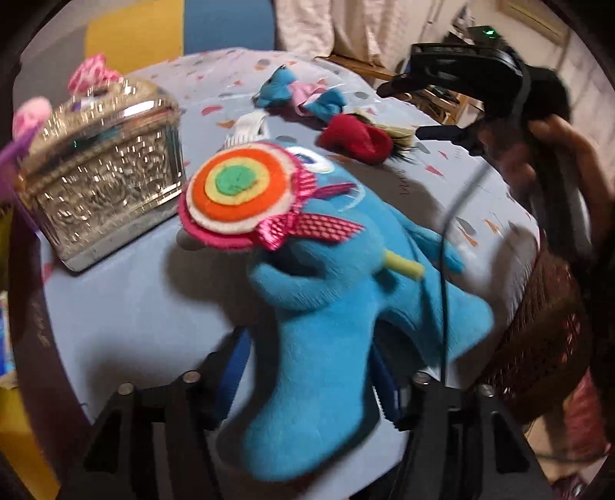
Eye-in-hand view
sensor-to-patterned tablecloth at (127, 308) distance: 12.7 cm
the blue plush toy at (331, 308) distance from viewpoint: 10.1 cm
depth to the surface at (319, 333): 9.7 cm
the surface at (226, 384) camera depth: 7.4 cm
